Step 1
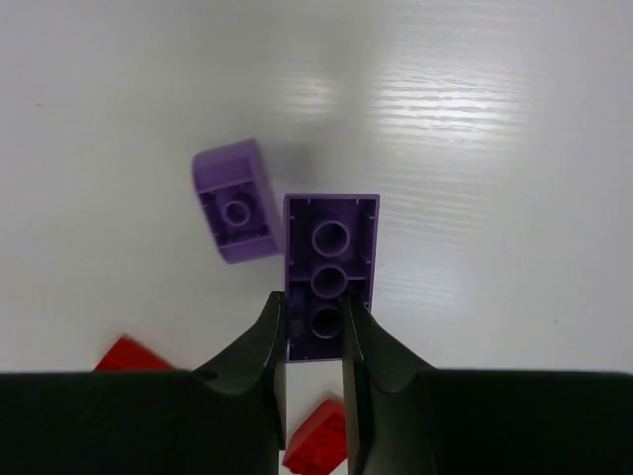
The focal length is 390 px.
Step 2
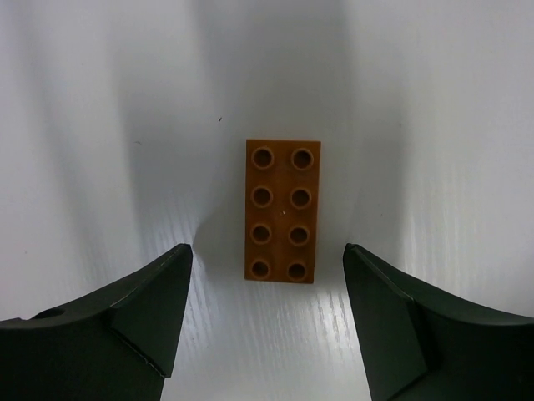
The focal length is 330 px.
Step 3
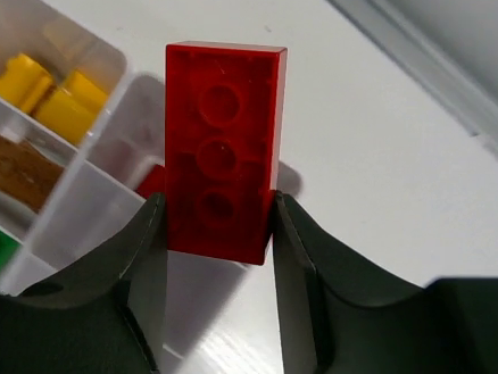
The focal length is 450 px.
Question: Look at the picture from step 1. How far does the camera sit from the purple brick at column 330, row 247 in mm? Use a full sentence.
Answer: Measured from the camera, the purple brick at column 330, row 247 is 137 mm away.

